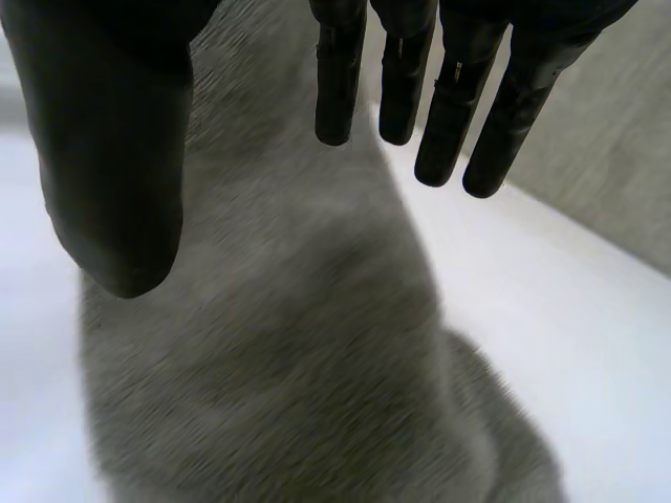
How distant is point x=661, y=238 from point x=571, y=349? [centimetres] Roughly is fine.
37 centimetres

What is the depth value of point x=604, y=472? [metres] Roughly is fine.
0.22 metres

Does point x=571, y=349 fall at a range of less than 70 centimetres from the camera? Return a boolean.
True

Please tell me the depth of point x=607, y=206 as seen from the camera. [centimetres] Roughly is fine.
59 centimetres

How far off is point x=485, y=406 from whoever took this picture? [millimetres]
232 millimetres

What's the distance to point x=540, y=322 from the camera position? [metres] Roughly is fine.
0.32 metres

